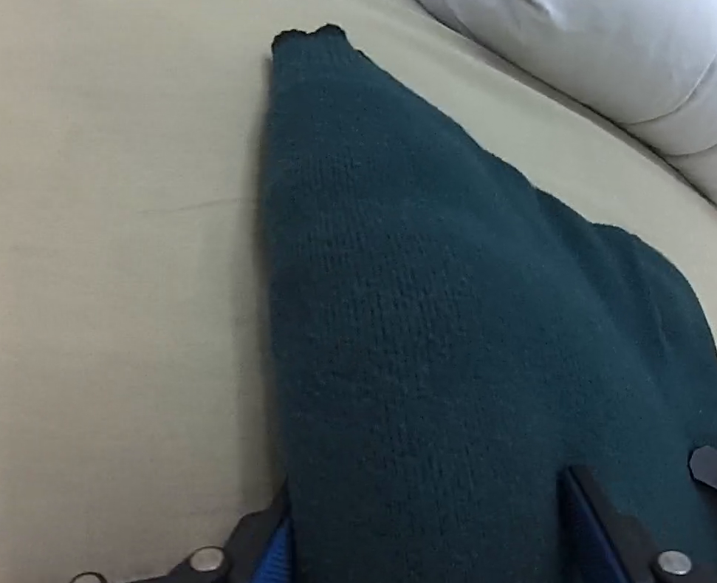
Question: Quick one: depth of the white duvet near (585, 5)?
Answer: 24.8 cm.

Question: From the camera, how far is the dark teal knitted garment near (453, 360)?
Answer: 9.9 cm.

Question: Find the distance between pixel (269, 80) and the camera.
Answer: 18.1 cm.

Question: Which has the larger depth value, pixel (573, 375) or pixel (509, 26)?
Answer: Pixel (509, 26).

Question: Need depth of pixel (147, 170) from the camera.
Answer: 13.1 cm.

